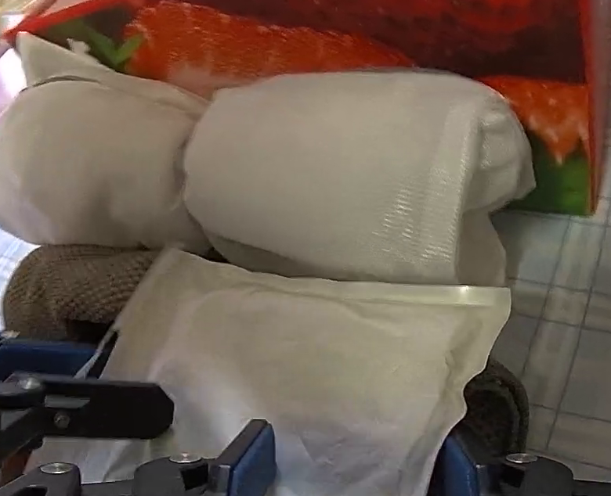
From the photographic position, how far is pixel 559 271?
0.218 meters

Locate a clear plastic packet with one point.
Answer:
(316, 342)

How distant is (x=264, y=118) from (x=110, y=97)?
9.8 centimetres

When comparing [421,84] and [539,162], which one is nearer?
[421,84]

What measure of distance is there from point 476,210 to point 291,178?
6.1 cm

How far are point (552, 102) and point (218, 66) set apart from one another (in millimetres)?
143

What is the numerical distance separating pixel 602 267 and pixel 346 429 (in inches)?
5.32

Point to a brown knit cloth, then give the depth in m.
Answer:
[73,287], 0.259 m

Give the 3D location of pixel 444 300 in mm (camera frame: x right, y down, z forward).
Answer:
(37, 14, 152)

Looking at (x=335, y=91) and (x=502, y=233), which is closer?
(x=335, y=91)

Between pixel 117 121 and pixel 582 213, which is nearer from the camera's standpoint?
pixel 582 213

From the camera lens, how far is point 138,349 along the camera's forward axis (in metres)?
0.203

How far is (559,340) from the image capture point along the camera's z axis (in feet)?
0.652

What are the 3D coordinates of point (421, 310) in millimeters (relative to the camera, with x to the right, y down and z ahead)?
(30, 17, 152)

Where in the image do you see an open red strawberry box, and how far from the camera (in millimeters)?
(378, 7), 193 millimeters

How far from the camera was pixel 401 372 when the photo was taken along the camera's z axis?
0.143 meters

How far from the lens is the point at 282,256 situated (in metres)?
0.203

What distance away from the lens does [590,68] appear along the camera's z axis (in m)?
0.177

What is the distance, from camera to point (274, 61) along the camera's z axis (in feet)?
0.772

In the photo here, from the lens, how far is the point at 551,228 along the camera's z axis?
0.233m
